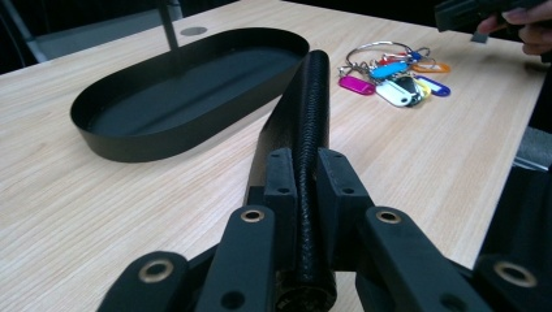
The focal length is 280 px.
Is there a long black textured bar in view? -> Yes
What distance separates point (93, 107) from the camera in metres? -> Roughly 0.314 m
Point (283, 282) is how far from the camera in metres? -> Roughly 0.082 m
